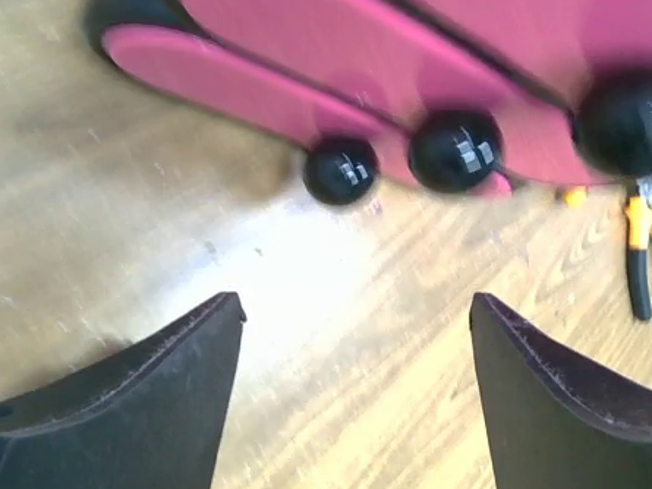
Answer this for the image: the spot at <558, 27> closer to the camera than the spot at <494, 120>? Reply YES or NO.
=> YES.
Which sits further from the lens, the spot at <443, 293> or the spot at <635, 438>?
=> The spot at <443, 293>.
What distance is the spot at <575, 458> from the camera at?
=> Approx. 7.2 cm.
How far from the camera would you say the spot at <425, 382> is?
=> Approx. 30.1 cm.
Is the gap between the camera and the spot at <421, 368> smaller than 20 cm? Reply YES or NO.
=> NO.
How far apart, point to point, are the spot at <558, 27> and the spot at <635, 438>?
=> Approx. 9.0 cm.
